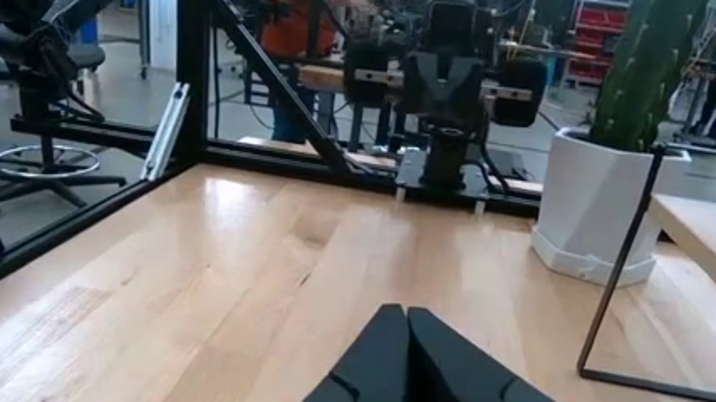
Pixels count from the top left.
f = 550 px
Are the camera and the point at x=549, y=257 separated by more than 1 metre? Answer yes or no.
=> no
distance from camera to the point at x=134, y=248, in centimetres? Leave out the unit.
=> 51.3
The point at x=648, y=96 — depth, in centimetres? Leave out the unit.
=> 53.1
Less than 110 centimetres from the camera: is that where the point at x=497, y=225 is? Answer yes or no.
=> yes
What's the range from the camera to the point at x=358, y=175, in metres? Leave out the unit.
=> 0.764
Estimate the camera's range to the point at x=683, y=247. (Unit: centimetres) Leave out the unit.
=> 27.9
